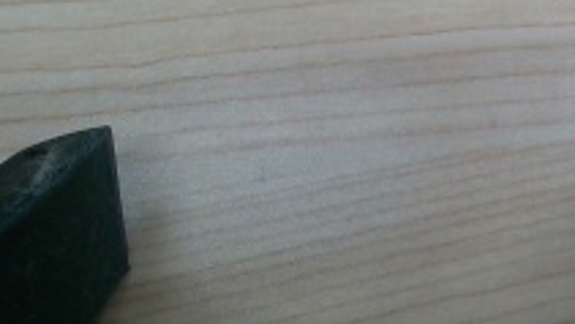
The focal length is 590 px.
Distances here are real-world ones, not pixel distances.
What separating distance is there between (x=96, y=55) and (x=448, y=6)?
7.1cm

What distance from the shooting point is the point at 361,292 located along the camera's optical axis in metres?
0.099

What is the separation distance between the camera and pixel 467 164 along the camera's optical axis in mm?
105

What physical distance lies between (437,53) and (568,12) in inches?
1.14

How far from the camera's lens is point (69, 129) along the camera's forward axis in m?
0.115

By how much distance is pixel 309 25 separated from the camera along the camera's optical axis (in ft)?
0.388

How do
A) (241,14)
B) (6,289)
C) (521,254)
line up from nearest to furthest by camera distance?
(6,289) → (521,254) → (241,14)

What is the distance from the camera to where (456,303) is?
3.79 inches

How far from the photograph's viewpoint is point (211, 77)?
11.6cm

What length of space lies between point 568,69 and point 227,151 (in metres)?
0.067

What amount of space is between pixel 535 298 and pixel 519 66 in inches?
1.74

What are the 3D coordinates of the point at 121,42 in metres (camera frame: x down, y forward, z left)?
(-0.024, 0.121, 0.033)

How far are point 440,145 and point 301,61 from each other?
32 mm

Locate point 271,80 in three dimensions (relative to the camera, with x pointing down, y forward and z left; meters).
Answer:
(-0.016, 0.115, 0.003)

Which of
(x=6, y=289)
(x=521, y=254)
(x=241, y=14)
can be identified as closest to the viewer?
(x=6, y=289)

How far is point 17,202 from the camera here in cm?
6.9

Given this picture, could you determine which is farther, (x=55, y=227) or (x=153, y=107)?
(x=153, y=107)

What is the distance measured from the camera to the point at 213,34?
0.120m

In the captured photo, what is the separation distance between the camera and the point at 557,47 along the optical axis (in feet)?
0.364

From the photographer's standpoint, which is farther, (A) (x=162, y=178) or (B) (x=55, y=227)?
(A) (x=162, y=178)

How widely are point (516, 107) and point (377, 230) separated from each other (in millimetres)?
36

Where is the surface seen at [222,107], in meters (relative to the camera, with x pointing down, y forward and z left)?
(-0.010, 0.114, 0.012)

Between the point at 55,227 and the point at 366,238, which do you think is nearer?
the point at 55,227
